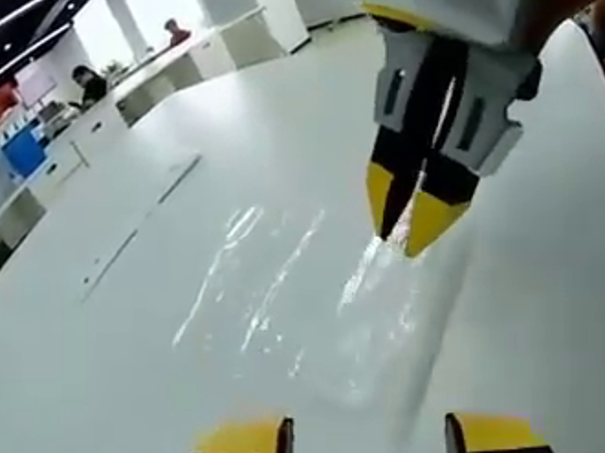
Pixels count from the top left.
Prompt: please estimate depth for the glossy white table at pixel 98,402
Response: It's 0.297 metres away.

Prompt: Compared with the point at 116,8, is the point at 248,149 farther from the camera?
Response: No.

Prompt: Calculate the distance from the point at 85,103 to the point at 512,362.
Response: That's roughly 3.890 metres.

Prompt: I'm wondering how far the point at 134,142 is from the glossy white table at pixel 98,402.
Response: About 0.780 metres apart.

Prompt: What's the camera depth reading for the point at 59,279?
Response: Maybe 0.530 metres.

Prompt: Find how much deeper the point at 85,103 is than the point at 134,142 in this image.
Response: Just about 2.193 metres.

